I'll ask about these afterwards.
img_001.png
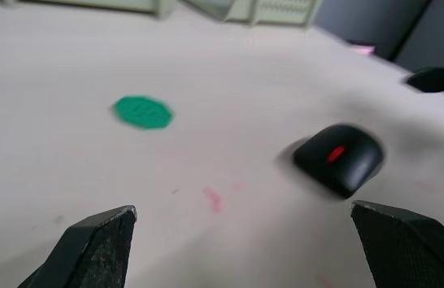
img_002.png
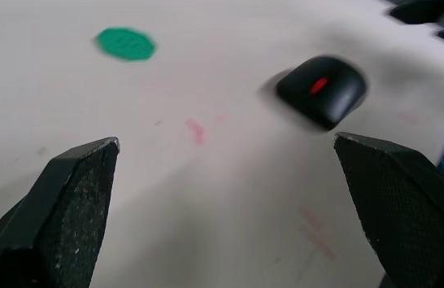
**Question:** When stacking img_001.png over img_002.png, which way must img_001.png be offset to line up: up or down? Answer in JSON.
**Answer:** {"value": "up"}

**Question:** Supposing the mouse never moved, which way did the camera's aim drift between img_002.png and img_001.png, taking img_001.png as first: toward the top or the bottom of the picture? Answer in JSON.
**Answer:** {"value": "the bottom"}

